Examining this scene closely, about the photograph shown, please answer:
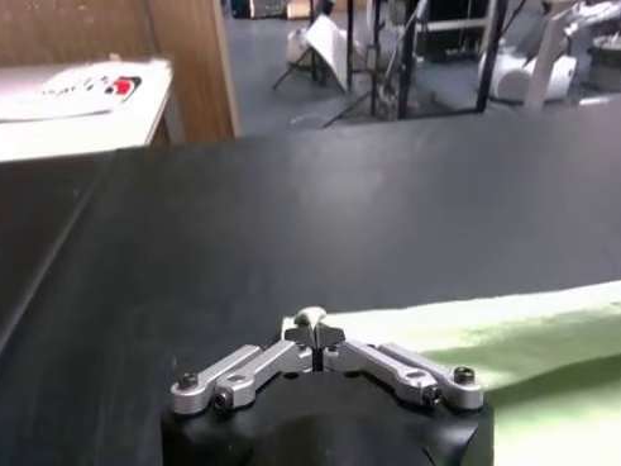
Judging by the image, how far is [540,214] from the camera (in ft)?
1.366

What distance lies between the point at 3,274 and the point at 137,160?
0.224m

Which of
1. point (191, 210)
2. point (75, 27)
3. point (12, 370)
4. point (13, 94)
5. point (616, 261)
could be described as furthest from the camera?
point (75, 27)

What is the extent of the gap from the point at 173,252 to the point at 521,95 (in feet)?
9.547

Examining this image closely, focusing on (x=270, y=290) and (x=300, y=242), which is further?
(x=300, y=242)

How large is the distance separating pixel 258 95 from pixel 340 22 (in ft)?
4.797

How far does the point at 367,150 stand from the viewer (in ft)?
1.768

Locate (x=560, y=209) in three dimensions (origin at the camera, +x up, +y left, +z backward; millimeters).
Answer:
(23, -250, -421)

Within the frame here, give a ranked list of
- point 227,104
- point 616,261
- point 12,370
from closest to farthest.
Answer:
point 12,370 → point 616,261 → point 227,104

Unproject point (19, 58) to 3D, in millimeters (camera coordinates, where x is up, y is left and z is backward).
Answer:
(485, 813, -1123)

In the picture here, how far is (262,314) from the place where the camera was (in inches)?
12.59

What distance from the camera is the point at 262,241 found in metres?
0.395

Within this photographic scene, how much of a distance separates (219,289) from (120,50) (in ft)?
3.797

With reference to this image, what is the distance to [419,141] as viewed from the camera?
55.4 centimetres

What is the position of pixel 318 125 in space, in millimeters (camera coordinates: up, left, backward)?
(681, -46, -2660)

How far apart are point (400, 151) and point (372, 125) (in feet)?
0.276

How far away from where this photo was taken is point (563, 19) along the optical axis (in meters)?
1.529

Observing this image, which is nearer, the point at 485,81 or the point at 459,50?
the point at 485,81

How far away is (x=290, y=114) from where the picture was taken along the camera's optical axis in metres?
2.858

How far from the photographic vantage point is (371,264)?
0.365 m

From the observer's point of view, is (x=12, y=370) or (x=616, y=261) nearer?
(x=12, y=370)

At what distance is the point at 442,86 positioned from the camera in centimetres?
312.7

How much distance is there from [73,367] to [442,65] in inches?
150.67
